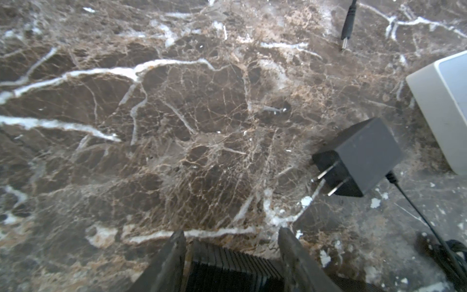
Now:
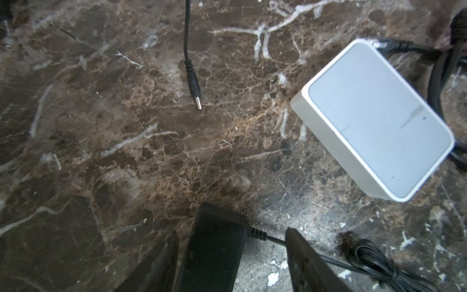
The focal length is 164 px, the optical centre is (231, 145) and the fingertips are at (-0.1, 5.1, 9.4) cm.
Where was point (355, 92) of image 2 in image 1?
out of view
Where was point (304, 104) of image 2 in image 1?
[430, 76]
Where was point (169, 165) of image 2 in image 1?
[311, 78]
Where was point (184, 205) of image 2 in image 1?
[316, 112]
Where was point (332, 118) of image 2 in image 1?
[453, 91]
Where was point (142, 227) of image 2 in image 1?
[281, 113]
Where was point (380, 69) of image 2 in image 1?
out of view
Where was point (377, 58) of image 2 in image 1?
out of view
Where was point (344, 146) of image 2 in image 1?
[459, 116]
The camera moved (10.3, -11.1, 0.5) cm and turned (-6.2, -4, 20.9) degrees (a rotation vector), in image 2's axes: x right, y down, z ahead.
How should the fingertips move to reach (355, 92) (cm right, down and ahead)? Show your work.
Same point in image 1: out of view, so can't triangulate
Depth ~ 12.0 cm
Right of the camera ~ 9.2 cm
Down from the camera ~ -3.7 cm
From the fingertips = (right, down, depth) - fingertips = (9.2, -3.7, 12.0) - (-0.1, 5.1, 9.4) = (9.3, -8.8, 2.6) cm
If I closed now, would that point be between the fingertips? no
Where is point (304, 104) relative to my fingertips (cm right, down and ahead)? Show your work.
Same point in image 1: (430, 76)
Lens distortion: small
Corrected for the turn = (430, 76) rotated by (6.2, 4, -20.9) degrees = (430, -36)
Disparity in y = -36 - 104 = -140 px
Pixels from centre = -36 - 145 = -181 px
Depth = (focal length * move down - pixels from centre * move ahead) / disparity = (164 * (-11.1) - (-181) * 0.5) / (-140) = (-1820.4 - (-90.5)) / (-140) = -1729.9 / (-140) = 12.4 cm
Right of the camera ~ 5.6 cm
Down from the camera ~ -2.9 cm
From the fingertips = (right, down, depth) - fingertips = (5.6, -2.9, 12.4) - (-0.1, 5.1, 9.4) = (5.7, -8.0, 3.0) cm
If I closed now, would that point be between the fingertips? no
